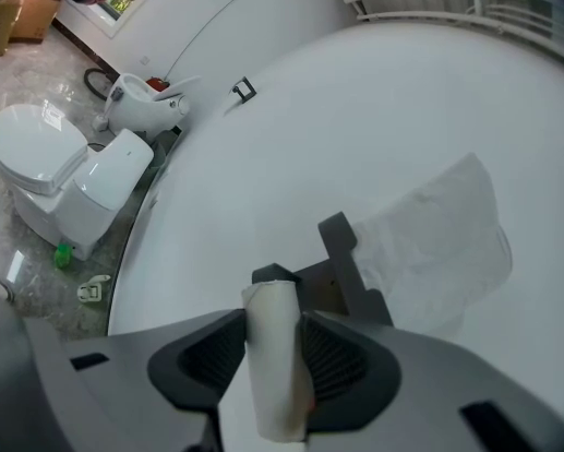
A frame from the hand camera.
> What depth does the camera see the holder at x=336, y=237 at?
approx. 10.2 cm
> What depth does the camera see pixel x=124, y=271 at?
approx. 60.9 cm
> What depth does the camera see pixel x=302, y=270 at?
approx. 19.7 cm
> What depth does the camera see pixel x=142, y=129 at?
approx. 89.7 cm
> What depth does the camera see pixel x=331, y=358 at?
approx. 6.4 cm
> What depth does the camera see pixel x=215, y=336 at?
approx. 6.4 cm
